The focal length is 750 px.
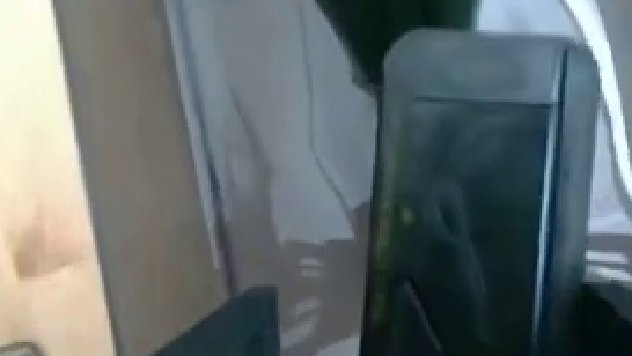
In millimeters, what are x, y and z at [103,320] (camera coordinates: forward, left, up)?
(204, 57, -39)

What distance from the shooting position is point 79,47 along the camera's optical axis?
209mm

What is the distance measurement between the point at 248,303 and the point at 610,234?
11.9 cm

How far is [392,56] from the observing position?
0.103 m

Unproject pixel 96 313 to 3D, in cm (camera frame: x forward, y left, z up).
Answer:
(20.4, 5.9, -3.7)

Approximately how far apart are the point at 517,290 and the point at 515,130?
0.067 feet

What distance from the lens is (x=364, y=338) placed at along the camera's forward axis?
0.333ft

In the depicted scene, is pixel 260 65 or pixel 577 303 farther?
pixel 260 65

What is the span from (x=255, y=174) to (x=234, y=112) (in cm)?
1.8

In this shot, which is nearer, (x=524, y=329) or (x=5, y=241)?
(x=524, y=329)

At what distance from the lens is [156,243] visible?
0.665ft

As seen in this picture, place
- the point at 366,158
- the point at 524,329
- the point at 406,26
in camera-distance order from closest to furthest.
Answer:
the point at 524,329 < the point at 406,26 < the point at 366,158

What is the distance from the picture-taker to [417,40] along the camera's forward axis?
102mm

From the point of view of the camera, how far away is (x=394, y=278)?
0.099m

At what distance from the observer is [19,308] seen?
20.8 cm

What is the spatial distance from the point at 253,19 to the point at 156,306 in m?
0.081

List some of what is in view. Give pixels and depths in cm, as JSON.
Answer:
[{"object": "dark tin", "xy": [468, 223], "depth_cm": 9.6}]

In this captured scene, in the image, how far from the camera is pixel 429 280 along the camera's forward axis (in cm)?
9.7
